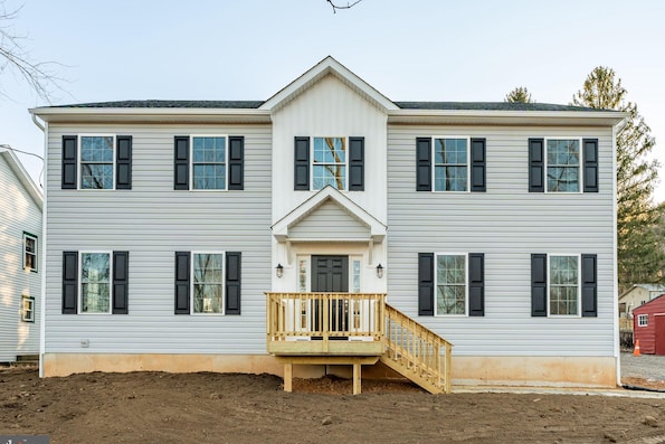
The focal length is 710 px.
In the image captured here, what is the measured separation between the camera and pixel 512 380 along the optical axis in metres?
15.5

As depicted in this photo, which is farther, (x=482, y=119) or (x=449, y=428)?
(x=482, y=119)

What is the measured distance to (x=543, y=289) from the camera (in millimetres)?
15729

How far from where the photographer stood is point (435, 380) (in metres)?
14.1

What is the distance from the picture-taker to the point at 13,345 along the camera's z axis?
74.1 feet

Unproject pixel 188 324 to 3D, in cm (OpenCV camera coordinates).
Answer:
(-316, 226, 1558)

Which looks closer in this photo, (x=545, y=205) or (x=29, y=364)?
(x=545, y=205)

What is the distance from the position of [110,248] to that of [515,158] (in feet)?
30.4

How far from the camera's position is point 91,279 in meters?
15.7

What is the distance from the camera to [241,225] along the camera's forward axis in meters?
15.8

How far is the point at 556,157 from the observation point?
16.1 m

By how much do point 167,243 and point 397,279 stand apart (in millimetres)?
5156

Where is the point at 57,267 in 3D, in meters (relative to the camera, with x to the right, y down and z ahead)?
(-6.08, 1.01, 15.69)

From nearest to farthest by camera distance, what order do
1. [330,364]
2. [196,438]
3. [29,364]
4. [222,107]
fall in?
[196,438] < [330,364] < [222,107] < [29,364]

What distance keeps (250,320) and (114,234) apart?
3596 mm

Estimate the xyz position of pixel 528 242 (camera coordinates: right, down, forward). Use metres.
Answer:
(4.36, 0.45, 15.85)

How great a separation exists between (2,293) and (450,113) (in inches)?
596

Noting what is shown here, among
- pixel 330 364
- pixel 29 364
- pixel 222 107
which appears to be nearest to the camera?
pixel 330 364

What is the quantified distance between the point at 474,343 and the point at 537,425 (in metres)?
4.51

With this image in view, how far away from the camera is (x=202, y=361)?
15.5 meters

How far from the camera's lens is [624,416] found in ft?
38.3

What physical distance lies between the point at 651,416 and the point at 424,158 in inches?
278

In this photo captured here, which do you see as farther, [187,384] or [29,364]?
[29,364]
